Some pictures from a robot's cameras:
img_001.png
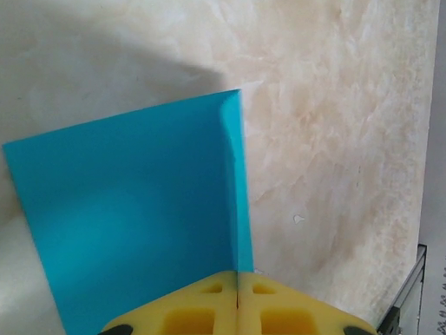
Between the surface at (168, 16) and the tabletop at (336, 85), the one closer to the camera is the surface at (168, 16).
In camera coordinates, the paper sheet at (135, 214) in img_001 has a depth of 4.9 in.
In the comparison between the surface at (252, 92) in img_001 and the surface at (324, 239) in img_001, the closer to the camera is the surface at (252, 92) in img_001.
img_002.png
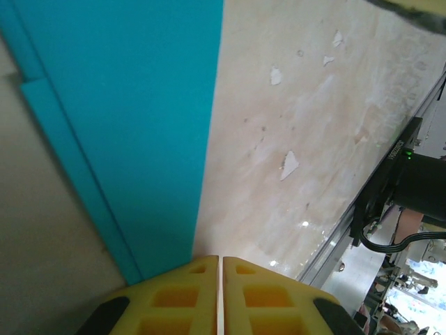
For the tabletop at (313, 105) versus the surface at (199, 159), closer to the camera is the surface at (199, 159).
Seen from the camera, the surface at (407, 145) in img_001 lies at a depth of 17.8 in.
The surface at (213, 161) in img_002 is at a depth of 3.2 in.
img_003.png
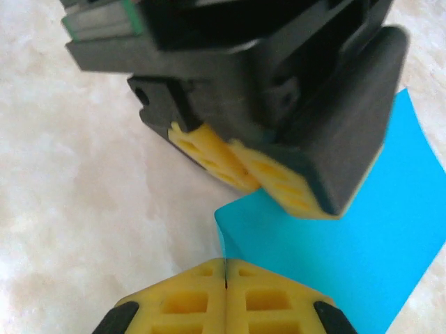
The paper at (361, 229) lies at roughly 6.0 in from the camera.
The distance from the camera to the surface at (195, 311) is 2.9 in.
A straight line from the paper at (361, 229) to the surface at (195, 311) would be 4.6 in long.
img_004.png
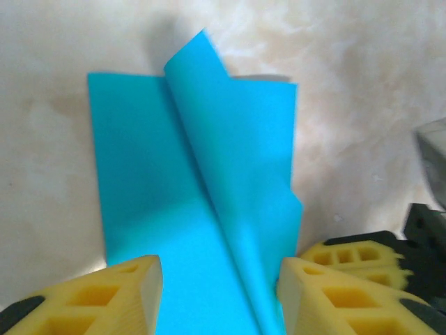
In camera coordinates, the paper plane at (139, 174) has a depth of 4.1 in.
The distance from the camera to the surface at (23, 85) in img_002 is 1.6 in.
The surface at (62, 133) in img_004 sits 3.5 in from the camera.
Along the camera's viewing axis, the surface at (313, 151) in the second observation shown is 5.3 in out.
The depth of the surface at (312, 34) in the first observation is 8.8 in.
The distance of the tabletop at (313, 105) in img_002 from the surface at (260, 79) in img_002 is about 1.7 in.
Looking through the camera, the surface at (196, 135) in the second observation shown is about 2.8 in away.
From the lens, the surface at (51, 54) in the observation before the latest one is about 5.6 in away.
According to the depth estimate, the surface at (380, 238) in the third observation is 6.1 in from the camera.
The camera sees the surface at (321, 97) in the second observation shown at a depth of 4.8 in.
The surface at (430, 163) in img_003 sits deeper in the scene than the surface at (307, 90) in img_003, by 5.0 in.
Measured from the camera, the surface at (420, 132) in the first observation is 20.0 in away.
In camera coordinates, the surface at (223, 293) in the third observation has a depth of 2.7 in.
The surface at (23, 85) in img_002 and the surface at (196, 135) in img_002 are 1.5 in apart.
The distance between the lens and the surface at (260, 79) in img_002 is 3.3 in.
